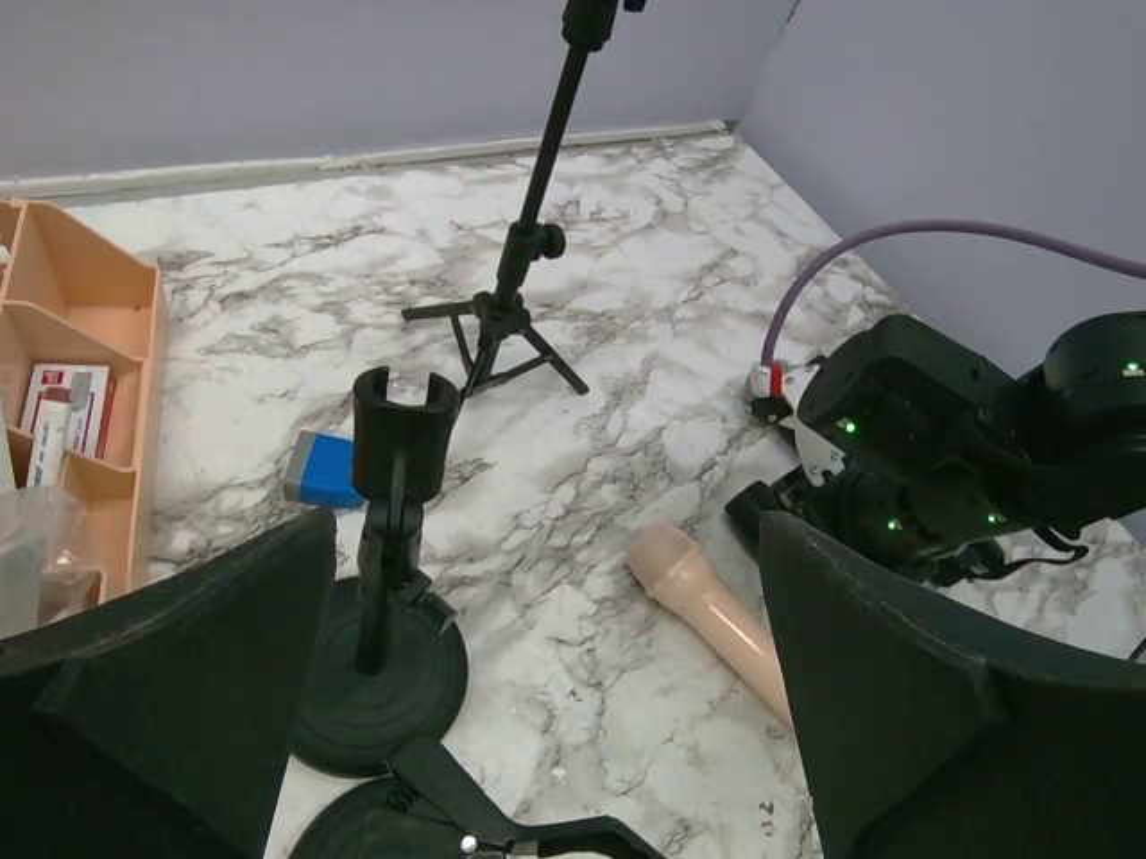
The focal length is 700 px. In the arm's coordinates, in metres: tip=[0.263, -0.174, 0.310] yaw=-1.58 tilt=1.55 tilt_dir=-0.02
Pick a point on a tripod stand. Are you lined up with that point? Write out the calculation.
Tripod stand: at (504, 317)
Where the gripper would land, going straight down: (407, 805)
Offset right in the picture ≈ 0.011 m
Offset up in the picture ≈ 0.274 m
Picture right, in the arm's axes = (cos(yaw), sin(yaw)) = (cos(-1.58), sin(-1.58)) = (-0.009, -1.000)
Picture up, in the arm's axes = (-sin(yaw), cos(yaw)) = (1.000, -0.009)
Move = offset right × picture right + offset up × picture up = 0.011 × (-0.009, -1.000) + 0.274 × (1.000, -0.009) = (0.274, -0.013) m
Goal = tip + move = (0.263, -0.174) + (0.274, -0.013) = (0.537, -0.187) m
Length of the move = √(0.274² + (-0.013)²) = 0.274 m
Lined up (within 0.02 m)? 0.274 ≥ 0.02, so no
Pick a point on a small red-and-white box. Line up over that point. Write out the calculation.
Small red-and-white box: at (90, 407)
Where the gripper would land, going straight down: (407, 805)
Offset right in the picture ≈ -0.214 m
Offset up in the picture ≈ 0.185 m
Picture right, in the arm's axes = (cos(yaw), sin(yaw)) = (cos(-1.58), sin(-1.58)) = (-0.009, -1.000)
Picture up, in the arm's axes = (-sin(yaw), cos(yaw)) = (1.000, -0.009)
Move = offset right × picture right + offset up × picture up = -0.214 × (-0.009, -1.000) + 0.185 × (1.000, -0.009) = (0.187, 0.212) m
Goal = tip + move = (0.263, -0.174) + (0.187, 0.212) = (0.450, 0.038) m
Length of the move = √(0.187² + 0.212²) = 0.283 m
Lined up already (within 0.02 m)? 0.283 ≥ 0.02, so no
